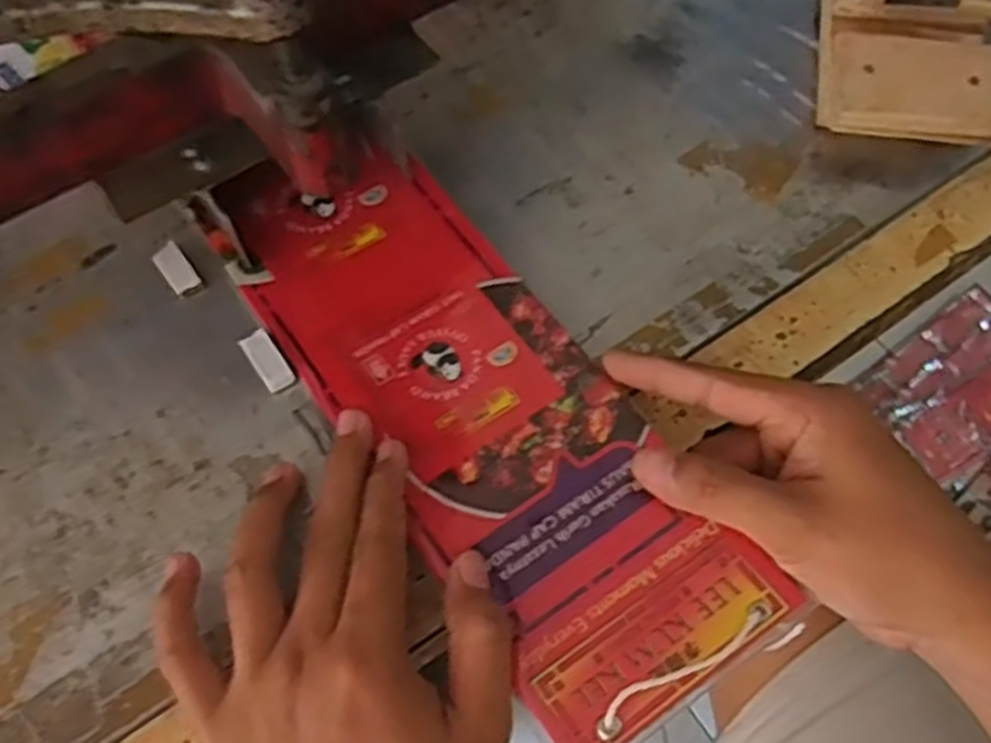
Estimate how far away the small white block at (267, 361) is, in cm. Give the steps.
Edges: (249, 334), (286, 389)
True size ≈ 2.9 cm
Size in the image = sqrt((286 - 249)^2 + (389 - 334)^2) = 66 px
Focal length ≈ 890 px
Depth = focal length * true size / size in the image = 890 * 2.9 / 66 = 39.1 cm
